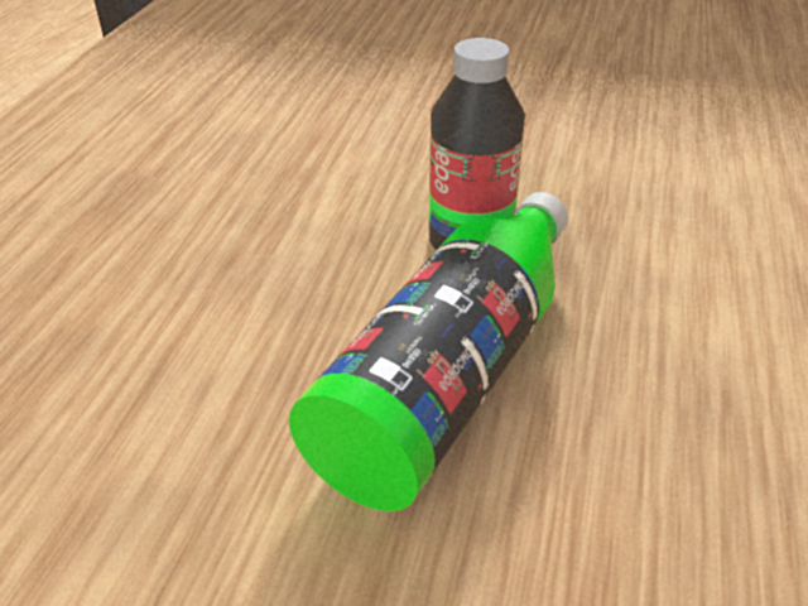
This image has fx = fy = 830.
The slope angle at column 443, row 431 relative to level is 75°.
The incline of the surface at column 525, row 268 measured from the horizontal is 43°.
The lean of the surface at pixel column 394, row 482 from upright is 0°.
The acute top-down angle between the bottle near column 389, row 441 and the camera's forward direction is 31°.
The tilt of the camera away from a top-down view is 50°.
